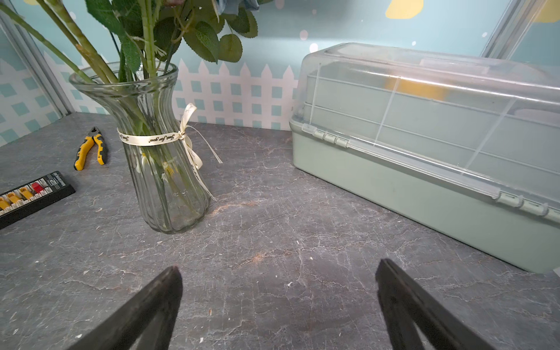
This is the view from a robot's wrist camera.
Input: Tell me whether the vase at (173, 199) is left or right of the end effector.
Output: left
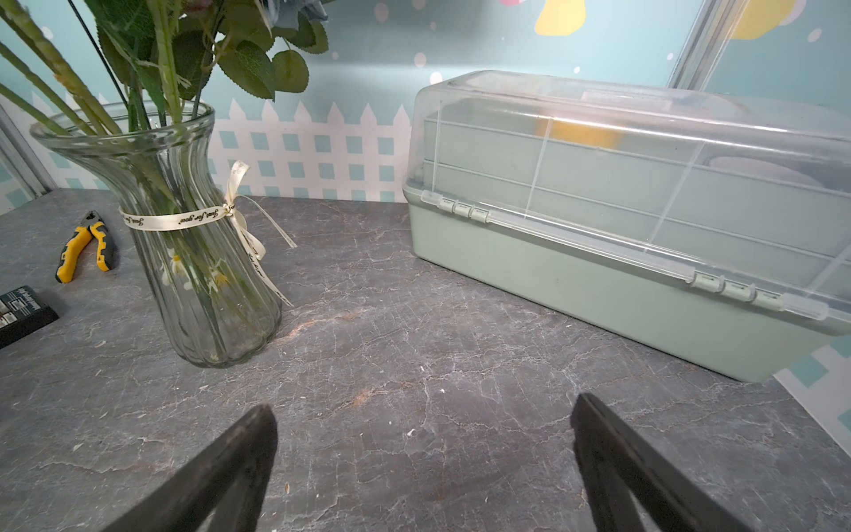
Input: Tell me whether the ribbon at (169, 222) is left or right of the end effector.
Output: left
